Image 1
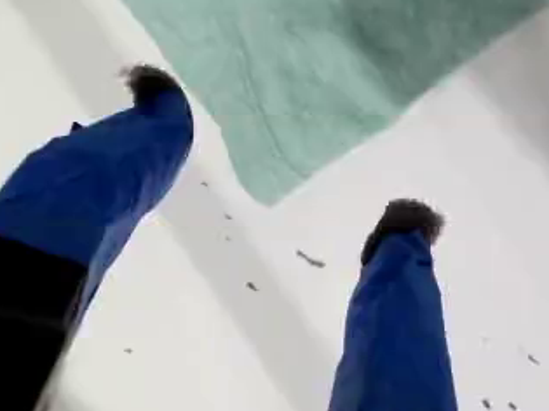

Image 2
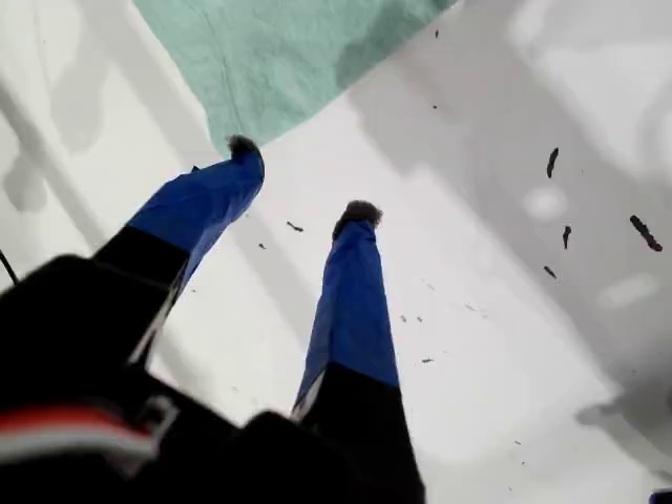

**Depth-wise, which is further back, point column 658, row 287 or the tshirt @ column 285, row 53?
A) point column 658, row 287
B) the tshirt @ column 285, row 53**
B

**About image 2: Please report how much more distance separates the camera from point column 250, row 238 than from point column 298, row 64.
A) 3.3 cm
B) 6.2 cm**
B

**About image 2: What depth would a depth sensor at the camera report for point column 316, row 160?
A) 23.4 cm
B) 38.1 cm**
A

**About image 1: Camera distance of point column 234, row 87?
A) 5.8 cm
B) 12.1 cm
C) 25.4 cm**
C

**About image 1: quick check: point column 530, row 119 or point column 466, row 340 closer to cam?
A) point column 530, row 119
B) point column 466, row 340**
A

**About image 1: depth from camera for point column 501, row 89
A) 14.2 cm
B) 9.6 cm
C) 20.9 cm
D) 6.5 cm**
C

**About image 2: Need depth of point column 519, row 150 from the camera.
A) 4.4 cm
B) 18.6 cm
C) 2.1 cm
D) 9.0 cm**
B

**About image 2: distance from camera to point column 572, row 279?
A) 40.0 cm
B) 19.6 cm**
B

